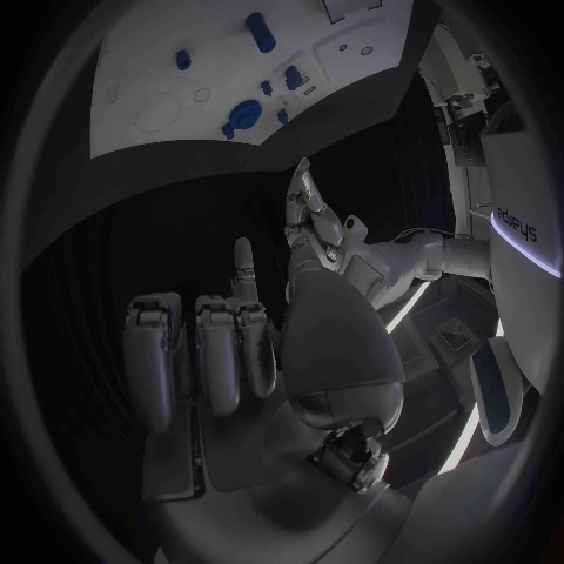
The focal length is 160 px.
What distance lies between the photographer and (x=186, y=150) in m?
0.240

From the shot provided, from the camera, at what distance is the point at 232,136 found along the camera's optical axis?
0.246 m

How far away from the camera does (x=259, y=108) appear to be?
215mm

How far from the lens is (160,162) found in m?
0.219

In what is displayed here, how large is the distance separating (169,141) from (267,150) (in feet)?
1.140

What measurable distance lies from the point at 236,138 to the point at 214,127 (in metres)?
0.086

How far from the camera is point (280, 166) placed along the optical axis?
2.308ft

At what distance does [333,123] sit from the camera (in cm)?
41.6

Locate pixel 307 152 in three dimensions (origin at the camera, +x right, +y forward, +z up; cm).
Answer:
(13.7, 64.5, 49.3)

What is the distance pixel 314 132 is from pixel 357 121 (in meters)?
0.192

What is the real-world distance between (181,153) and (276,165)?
0.519 metres

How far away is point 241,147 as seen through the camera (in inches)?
13.92

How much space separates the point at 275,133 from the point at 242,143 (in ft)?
0.312

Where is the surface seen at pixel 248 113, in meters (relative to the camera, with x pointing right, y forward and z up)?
(-0.052, 0.211, 0.234)

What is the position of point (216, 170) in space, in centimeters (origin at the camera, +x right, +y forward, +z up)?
(-18.8, 41.4, 27.0)

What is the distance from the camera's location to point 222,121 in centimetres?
21.8

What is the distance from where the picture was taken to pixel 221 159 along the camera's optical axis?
1.180 feet
